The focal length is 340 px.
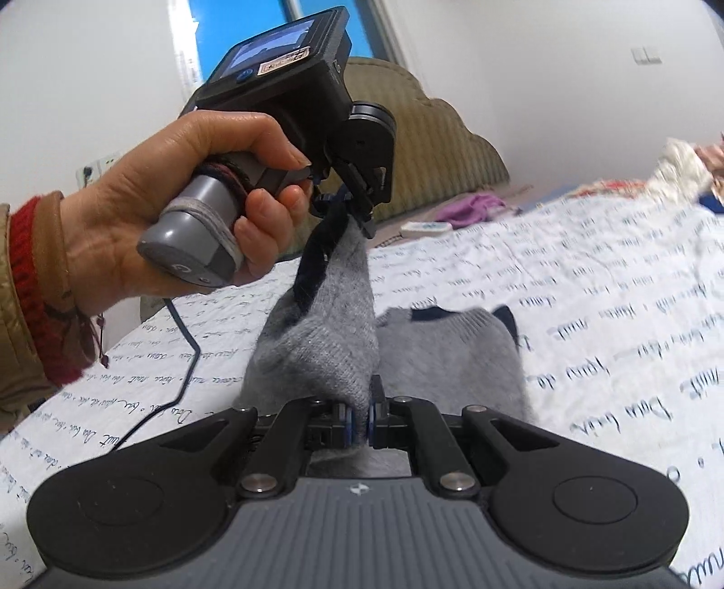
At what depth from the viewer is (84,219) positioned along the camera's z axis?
0.362 feet

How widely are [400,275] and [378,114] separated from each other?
15.92 inches

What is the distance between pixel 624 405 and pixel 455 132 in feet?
6.102

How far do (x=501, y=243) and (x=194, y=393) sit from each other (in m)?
0.570

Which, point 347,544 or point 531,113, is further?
point 531,113

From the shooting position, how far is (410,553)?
39 mm

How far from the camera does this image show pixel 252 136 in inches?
5.65

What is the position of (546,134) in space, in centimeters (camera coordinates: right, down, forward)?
(116.3, -105.3, 168.2)

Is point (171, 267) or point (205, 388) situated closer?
point (171, 267)

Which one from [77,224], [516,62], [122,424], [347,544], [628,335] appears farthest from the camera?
[516,62]

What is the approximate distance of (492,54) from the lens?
5.480 ft

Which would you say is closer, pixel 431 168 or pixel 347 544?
pixel 347 544

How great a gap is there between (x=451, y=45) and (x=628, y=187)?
1491mm

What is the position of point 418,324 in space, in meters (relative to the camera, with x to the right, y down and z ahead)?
(0.066, 0.022, 0.378)

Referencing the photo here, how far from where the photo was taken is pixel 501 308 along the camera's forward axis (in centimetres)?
32.5

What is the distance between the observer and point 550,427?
0.637ft

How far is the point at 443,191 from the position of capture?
165.6 cm

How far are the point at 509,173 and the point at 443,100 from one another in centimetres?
73.9

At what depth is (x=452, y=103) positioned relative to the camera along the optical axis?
1.689 m

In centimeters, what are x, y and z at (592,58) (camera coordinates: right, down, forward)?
(132.7, -140.1, 119.4)

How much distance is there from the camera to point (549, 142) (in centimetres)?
169.4

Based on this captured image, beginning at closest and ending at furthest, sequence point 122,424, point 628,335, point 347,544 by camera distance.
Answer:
1. point 347,544
2. point 628,335
3. point 122,424

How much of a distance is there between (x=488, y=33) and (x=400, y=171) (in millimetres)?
1367
